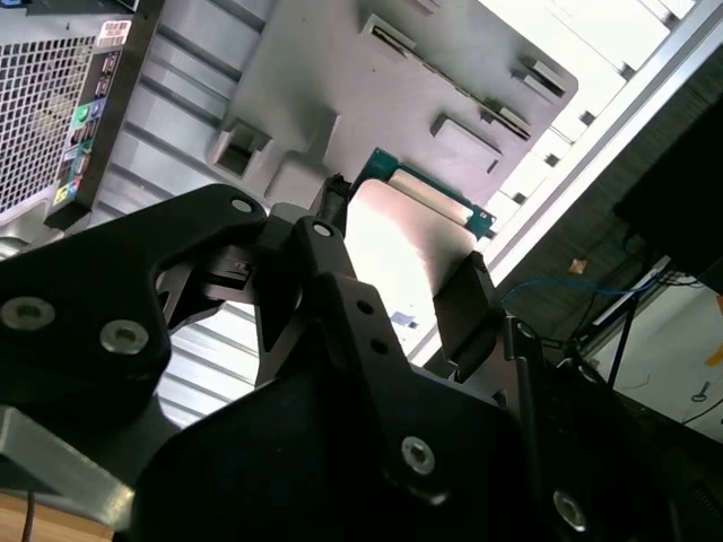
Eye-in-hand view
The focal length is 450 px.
Say the depth of point (271, 116).
Estimated at 34.1 centimeters.
Say the depth of point (472, 106).
Estimated at 33.4 centimeters.
Say the depth of point (238, 248).
Estimated at 10.4 centimeters.
Say the depth of point (57, 106).
Estimated at 26.6 centimeters.
Say the depth of point (660, 142).
Estimated at 113.4 centimeters.
